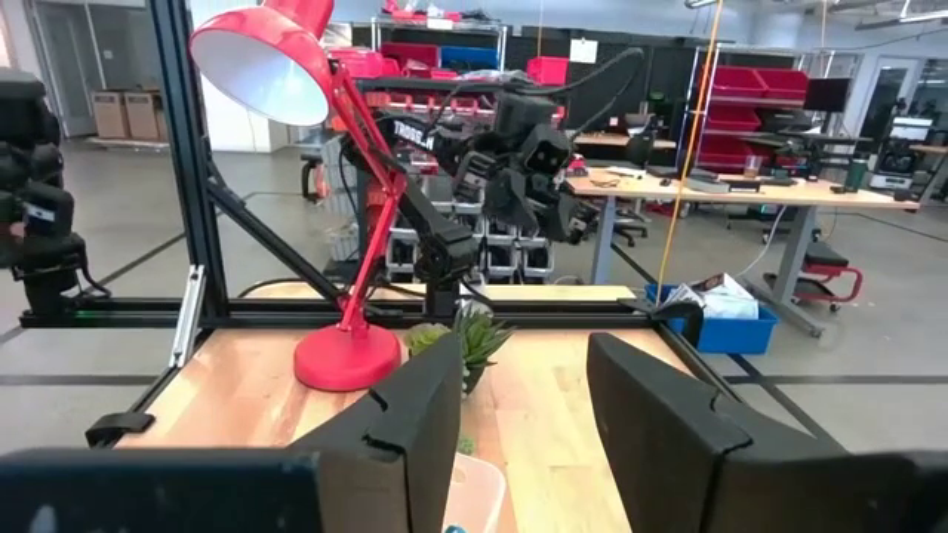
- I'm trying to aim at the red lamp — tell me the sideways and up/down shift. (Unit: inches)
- 7.8 in left, then 3.2 in up.
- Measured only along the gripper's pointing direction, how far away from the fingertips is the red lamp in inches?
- 14.0 in.
